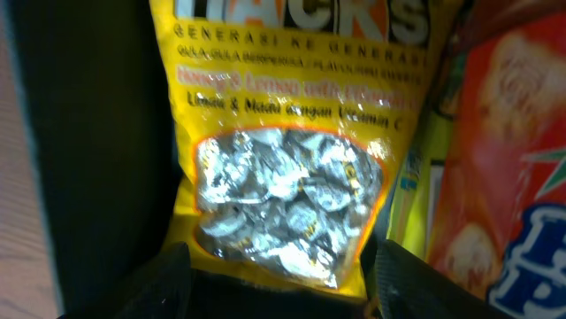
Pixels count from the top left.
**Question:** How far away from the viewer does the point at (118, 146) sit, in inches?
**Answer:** 4.0 in

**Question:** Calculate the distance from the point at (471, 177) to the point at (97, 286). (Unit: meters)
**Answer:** 0.135 m

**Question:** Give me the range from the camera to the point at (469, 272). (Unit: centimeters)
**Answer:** 7.9 cm

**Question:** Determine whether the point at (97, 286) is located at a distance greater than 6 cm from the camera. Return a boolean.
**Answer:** true

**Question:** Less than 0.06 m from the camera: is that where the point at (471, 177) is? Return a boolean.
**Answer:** false

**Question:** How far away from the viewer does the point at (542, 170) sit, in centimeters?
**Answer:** 6.3 cm

